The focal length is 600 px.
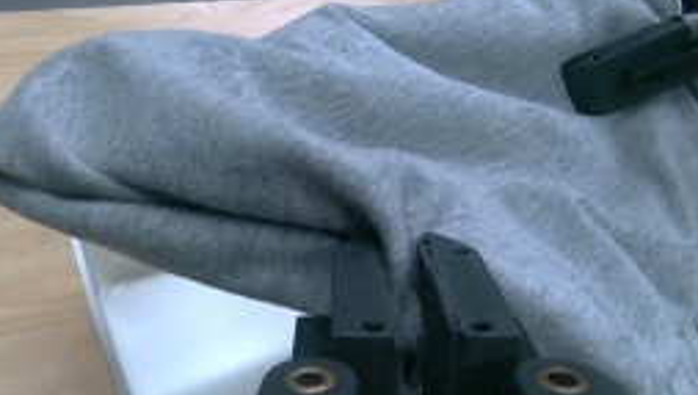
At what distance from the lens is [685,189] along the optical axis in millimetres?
207

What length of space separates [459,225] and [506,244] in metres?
0.014

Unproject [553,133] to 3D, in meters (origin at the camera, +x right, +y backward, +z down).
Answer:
(0.061, -0.183, -0.019)

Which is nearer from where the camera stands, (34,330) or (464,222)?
(464,222)

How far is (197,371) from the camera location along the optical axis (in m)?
0.281

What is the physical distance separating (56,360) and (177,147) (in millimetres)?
205

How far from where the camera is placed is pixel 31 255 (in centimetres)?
30.1

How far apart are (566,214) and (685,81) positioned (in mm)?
79

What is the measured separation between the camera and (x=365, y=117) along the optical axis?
0.144 meters

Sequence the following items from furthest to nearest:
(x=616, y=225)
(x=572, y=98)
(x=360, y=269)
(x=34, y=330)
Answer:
(x=34, y=330), (x=572, y=98), (x=616, y=225), (x=360, y=269)

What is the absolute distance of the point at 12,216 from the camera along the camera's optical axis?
0.314 m

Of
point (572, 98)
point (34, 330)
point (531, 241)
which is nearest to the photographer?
point (531, 241)

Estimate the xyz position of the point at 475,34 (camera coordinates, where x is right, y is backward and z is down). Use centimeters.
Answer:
(4.0, -19.5, -5.1)

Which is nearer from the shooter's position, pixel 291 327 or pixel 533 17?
pixel 533 17

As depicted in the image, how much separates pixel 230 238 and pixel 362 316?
0.041 m

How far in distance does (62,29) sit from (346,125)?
372 mm

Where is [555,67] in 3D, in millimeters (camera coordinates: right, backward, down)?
(69, -204, -43)

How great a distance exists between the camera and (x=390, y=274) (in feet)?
0.342

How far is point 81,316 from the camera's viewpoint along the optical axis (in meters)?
0.284

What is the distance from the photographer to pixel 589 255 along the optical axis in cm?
16.2

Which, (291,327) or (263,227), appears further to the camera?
(291,327)

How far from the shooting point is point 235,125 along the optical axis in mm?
111

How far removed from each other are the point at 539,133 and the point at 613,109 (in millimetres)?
45
